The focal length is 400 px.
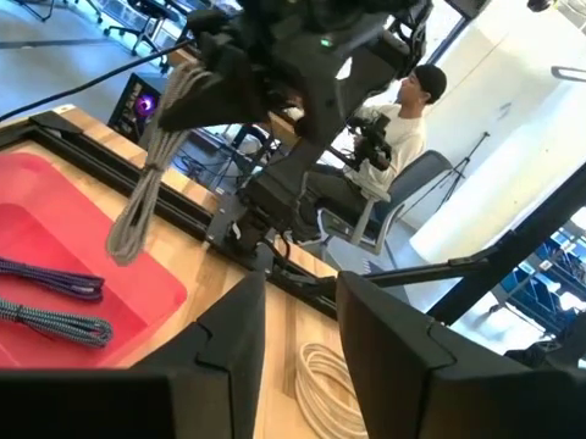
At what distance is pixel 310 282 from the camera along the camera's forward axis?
2.271ft

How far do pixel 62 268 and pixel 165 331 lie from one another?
0.134m

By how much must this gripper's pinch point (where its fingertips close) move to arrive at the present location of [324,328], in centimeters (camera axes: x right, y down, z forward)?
(4.8, 16.2, 55.0)

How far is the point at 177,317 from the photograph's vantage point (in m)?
0.475

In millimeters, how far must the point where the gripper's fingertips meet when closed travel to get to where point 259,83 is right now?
198

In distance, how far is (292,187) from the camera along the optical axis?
59.7 cm

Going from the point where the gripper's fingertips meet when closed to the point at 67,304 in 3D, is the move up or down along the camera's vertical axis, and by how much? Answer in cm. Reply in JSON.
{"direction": "down", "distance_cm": 6.8}

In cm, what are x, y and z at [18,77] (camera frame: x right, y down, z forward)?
(-182.1, -94.6, 249.8)

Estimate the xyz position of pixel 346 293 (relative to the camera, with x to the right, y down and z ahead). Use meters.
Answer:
(0.013, 0.018, 0.096)

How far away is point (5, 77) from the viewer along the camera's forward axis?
240.4 centimetres

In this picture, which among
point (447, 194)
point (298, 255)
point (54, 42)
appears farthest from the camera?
point (447, 194)

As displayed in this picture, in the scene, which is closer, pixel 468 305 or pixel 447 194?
pixel 468 305

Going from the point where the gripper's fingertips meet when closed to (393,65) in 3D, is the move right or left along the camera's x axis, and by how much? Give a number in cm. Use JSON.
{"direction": "right", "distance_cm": 13.7}

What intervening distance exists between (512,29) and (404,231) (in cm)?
238.2

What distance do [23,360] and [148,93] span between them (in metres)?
2.265

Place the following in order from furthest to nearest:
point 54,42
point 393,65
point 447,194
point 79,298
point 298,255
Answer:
point 447,194 → point 54,42 → point 298,255 → point 393,65 → point 79,298

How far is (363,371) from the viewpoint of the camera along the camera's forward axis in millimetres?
86

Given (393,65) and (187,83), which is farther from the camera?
(393,65)

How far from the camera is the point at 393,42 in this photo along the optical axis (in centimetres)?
54.6

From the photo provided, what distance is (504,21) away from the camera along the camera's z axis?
419.8cm

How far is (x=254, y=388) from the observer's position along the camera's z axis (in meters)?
0.082

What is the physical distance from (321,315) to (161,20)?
14.063 ft

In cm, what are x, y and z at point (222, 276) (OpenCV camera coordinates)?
(-10.8, 8.7, 60.0)

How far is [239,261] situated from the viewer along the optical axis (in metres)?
0.641

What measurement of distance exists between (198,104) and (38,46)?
3.615 metres

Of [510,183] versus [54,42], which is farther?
[510,183]

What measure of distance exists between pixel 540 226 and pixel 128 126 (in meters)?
2.257
